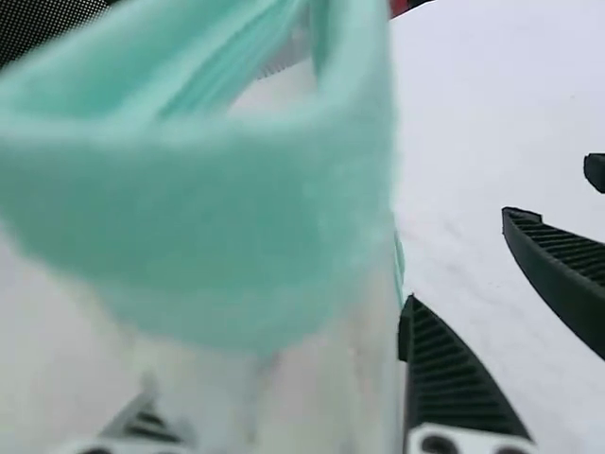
Give the depth of the point at (576, 350) relative to the camera. (in mm) Answer in a sentence. Answer: The distance between the camera and the point at (576, 350) comes out to 232mm.
camera to the point at (549, 260) distance pls
(in mm) Tell me briefly. Answer: The camera is separated from the point at (549, 260) by 119mm.
farther from camera: the point at (479, 383) or the point at (583, 254)? Use a full sentence. Answer: Comparing the point at (479, 383) with the point at (583, 254), the object at greater depth is the point at (583, 254).
Need depth of the point at (457, 216) from the camera. (in mm) Use a full sentence. Answer: The estimated depth of the point at (457, 216) from the camera is 292mm.
If you measured straight from the point at (576, 350) to the point at (583, 254) with a ruler, what would you get? (in mm) Use a full sentence. Answer: Measured in 3D, the distance from the point at (576, 350) to the point at (583, 254) is 147mm.
Calculate the distance from the point at (452, 281) to the point at (549, 260). (in mm) Use a full sentence. Answer: Between the point at (452, 281) and the point at (549, 260), the distance is 148mm.
Quick one: depth of the point at (463, 172)? (in mm) Use a full sentence. Answer: The distance from the camera to the point at (463, 172) is 317mm.
Is distance camera to the point at (452, 281) smaller than 400mm? Answer: yes
